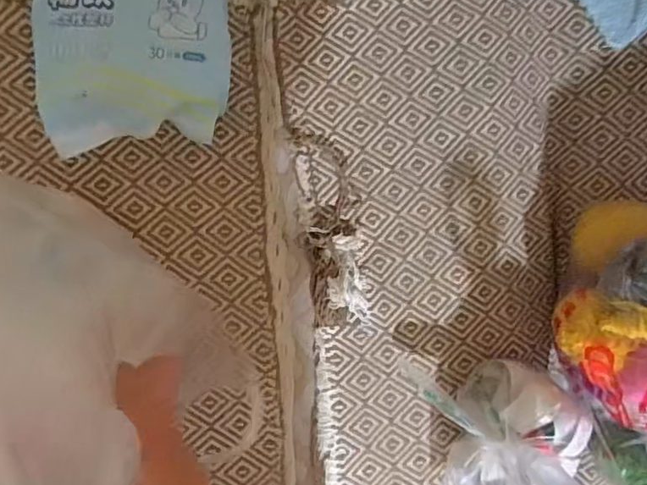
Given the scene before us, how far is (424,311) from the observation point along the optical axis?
0.522 metres

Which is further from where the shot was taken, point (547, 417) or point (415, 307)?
point (415, 307)

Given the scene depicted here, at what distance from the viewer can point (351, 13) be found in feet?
1.626

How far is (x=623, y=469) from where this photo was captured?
486 millimetres

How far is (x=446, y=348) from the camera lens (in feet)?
1.721

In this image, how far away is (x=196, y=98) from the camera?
1.395 ft

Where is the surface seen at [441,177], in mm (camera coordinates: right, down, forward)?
(115, -64, 520)

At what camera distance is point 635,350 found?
0.440 m

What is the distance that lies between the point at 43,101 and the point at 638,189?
0.552 metres

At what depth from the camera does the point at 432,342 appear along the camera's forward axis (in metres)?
0.523

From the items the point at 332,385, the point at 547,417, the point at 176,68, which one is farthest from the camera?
the point at 332,385

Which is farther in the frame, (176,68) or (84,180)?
(84,180)

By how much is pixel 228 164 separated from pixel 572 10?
1.211ft

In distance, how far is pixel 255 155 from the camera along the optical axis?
492 millimetres

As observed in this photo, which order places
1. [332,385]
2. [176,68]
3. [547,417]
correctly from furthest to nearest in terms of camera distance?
[332,385] > [547,417] > [176,68]

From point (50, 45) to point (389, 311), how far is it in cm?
37.1

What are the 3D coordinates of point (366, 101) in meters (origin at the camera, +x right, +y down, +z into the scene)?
(0.040, -0.135, 0.505)

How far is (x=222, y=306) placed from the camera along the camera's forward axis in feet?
1.627

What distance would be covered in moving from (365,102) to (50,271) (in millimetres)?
312

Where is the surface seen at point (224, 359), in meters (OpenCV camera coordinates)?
(-0.094, 0.111, 0.497)

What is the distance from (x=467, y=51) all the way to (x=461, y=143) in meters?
0.089

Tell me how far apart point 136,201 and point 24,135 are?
0.112 meters

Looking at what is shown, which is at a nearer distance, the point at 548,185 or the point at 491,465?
the point at 491,465
